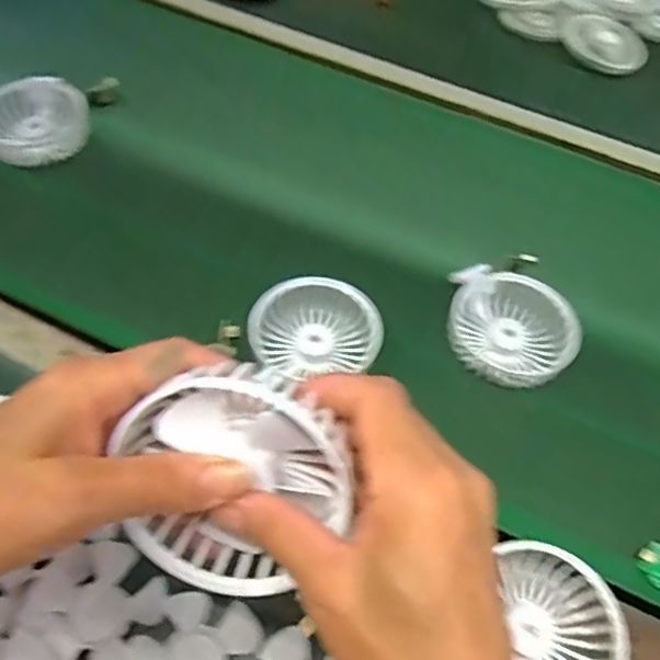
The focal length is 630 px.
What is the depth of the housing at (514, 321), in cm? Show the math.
Edges: (446, 327), (581, 327)
Actual size ≈ 10.4 cm
Apparent size = 581 - 446 = 135 px
Distance = focal length · actual size / apparent size = 630 · 10.4 / 135 = 48.5 cm
